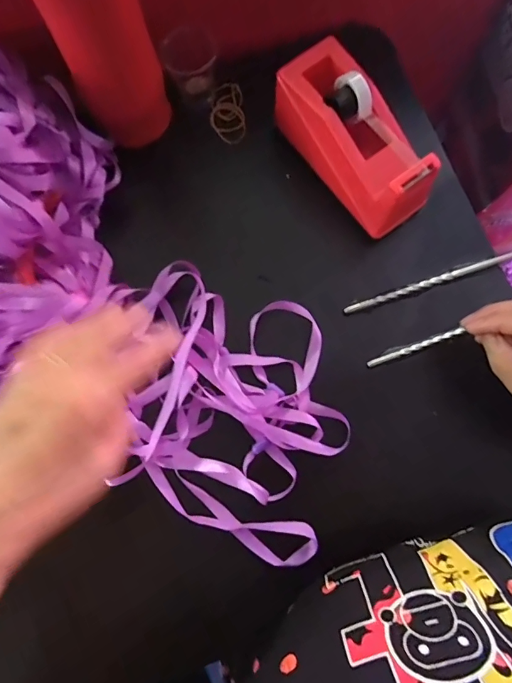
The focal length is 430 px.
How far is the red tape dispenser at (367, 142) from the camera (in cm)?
36.3
